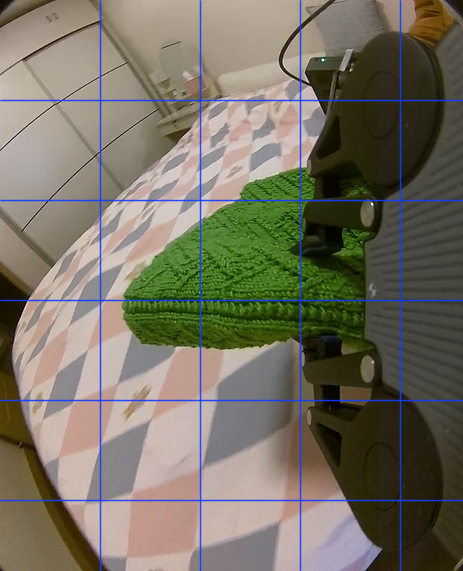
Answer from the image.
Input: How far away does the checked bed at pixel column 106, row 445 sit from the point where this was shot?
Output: That's 41.1 cm.
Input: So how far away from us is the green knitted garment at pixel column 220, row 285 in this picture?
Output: About 12.5 cm.
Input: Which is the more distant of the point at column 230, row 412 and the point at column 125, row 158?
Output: the point at column 125, row 158
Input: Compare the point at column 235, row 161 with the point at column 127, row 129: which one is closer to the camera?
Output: The point at column 235, row 161, I think.
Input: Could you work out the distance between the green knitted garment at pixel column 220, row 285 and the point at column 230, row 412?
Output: About 30.0 cm, straight-line.
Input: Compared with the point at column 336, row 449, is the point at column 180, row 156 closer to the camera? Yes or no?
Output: no
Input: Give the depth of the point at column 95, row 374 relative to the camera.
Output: I'd say 53.6 cm.
